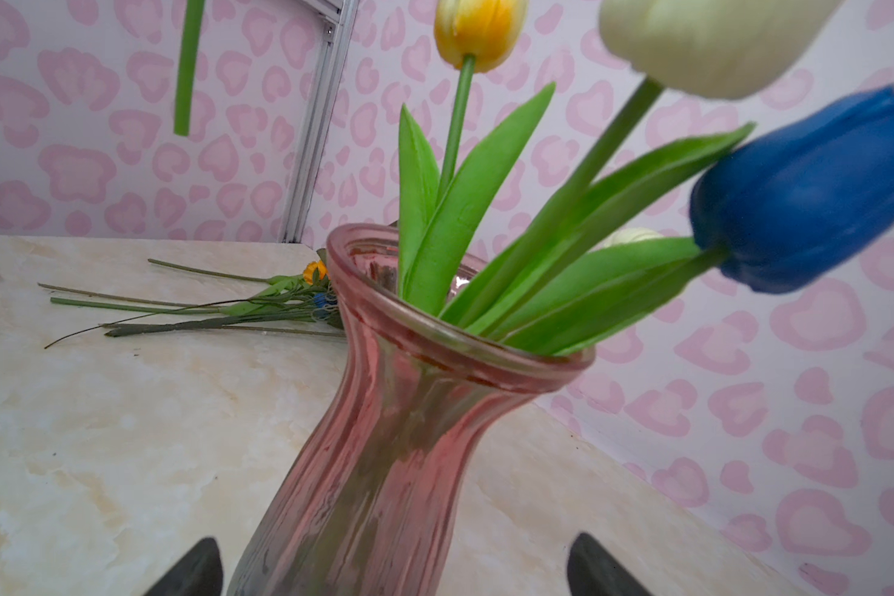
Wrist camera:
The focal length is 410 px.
If the picture were gradually cropped from its right side, which of the vase or the blue tulip @ column 806, row 194 would survive longer?
The vase.
Wedging a spacer between the vase and the blue tulip @ column 806, row 194, should it be placed just left or right of the blue tulip @ column 806, row 194 in the image?
Left.
Cutting a taut straight cable from the camera to each object, which object, the yellow tulip @ column 709, row 25 or the vase, gets the longer cable?
The vase.
To bring the camera into contact with one of the yellow tulip @ column 709, row 25 or the vase, which needs less travel?
The yellow tulip.
After applying np.flipud to the image, which would appear higher, the blue tulip @ column 806, row 194 or the yellow tulip @ column 709, row 25?
The blue tulip.
On which side should I place a label so it stays clear of the yellow tulip @ column 709, row 25, right or left?
Left.
